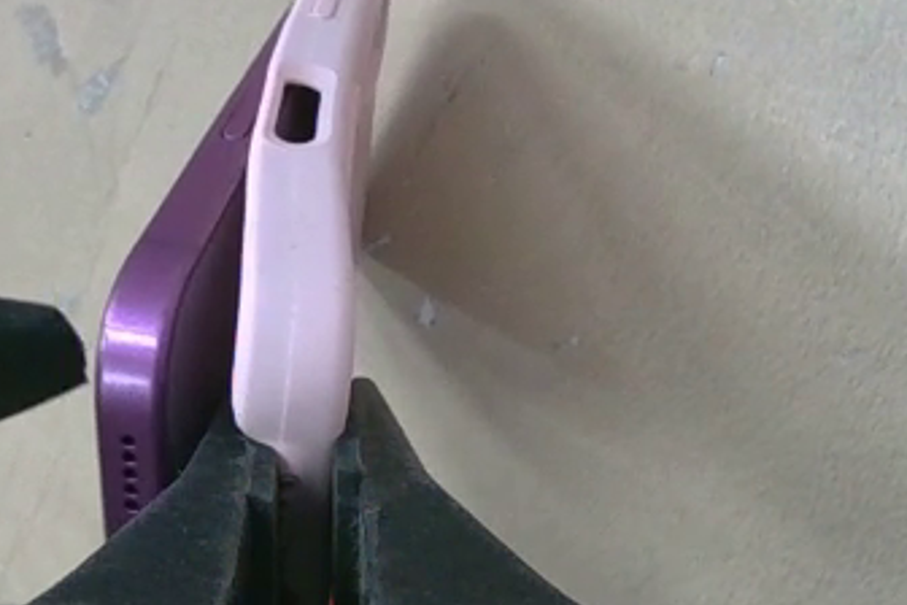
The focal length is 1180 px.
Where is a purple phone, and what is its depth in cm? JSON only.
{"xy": [166, 330], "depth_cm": 11.9}
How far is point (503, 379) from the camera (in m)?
0.236
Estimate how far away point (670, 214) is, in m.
0.210
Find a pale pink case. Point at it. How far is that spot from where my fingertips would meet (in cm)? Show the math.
Where the fingertips would meet: pixel (306, 403), depth ~ 15.0 cm
Pale pink case: pixel (349, 1), depth ~ 19.4 cm
Forward = object depth - fingertip depth = 19.4 - 15.0 = 4.4 cm
Right of the fingertips ~ 0.7 cm
Down from the fingertips ~ -6.2 cm
Total distance = sqrt(forward**2 + right**2 + down**2) = sqrt(4.4**2 + 0.7**2 + (-6.2)**2) = 7.6 cm
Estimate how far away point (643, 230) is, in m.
0.213
